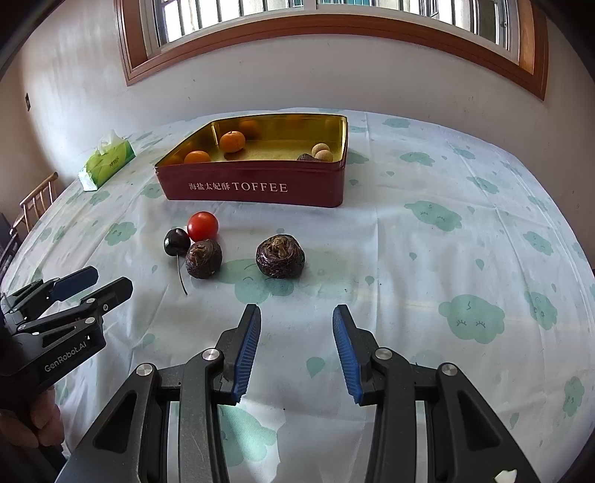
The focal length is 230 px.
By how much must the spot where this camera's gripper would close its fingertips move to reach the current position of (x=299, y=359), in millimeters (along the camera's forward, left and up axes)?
(7, -1, -32)

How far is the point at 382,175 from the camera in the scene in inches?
10.59

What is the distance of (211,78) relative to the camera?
562 millimetres

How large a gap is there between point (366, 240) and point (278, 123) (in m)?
0.261

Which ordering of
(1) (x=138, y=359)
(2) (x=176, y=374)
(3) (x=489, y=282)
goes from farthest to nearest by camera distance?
(3) (x=489, y=282)
(1) (x=138, y=359)
(2) (x=176, y=374)

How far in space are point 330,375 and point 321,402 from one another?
19 mm

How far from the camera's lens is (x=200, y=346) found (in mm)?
143

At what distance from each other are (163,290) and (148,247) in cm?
6.9

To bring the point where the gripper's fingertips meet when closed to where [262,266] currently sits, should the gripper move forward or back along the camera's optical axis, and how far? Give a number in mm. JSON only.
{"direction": "forward", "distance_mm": 40}

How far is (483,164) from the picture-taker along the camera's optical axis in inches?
12.15

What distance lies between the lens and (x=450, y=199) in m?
0.234

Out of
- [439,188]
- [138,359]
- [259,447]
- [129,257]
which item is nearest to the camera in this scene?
[259,447]

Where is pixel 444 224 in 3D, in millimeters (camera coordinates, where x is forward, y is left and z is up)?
(206, -157, 30)

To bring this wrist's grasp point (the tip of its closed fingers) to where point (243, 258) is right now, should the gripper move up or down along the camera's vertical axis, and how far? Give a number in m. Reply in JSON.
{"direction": "up", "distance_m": 0.031}

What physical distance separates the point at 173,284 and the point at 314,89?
0.638 m

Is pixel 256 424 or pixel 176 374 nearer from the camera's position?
pixel 176 374

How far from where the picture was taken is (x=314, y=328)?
150mm

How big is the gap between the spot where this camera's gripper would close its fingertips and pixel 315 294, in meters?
0.041

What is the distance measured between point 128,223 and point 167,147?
0.910ft

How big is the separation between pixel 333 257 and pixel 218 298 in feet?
0.323

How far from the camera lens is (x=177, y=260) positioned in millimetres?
197

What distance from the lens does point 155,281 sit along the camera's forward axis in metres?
0.183

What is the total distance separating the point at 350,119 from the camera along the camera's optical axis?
42.4 cm

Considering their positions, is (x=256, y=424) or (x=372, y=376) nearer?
(x=372, y=376)

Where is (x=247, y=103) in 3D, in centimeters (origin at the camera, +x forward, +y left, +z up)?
(61.5, 15.7, 48.0)

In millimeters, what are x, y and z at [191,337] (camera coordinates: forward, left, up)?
(148, 77, -63)

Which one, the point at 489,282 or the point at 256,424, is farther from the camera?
the point at 489,282
